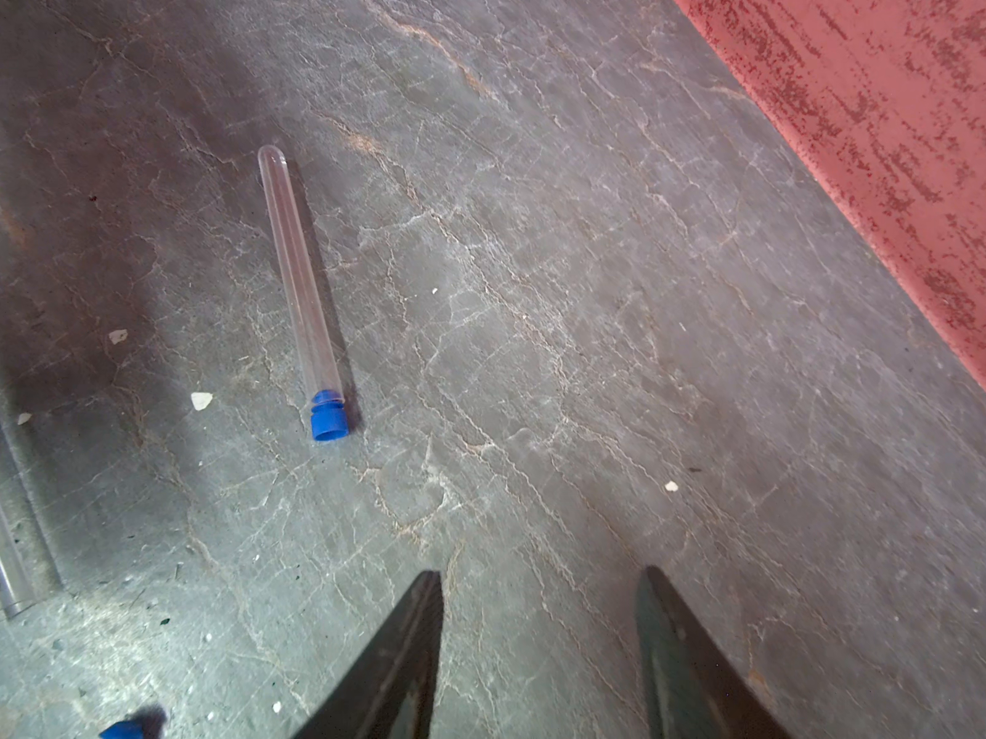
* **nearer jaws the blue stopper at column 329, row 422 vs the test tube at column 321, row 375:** The blue stopper
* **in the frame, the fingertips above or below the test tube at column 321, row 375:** Below
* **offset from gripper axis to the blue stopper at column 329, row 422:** 9.6 cm to the left / 2.0 cm down
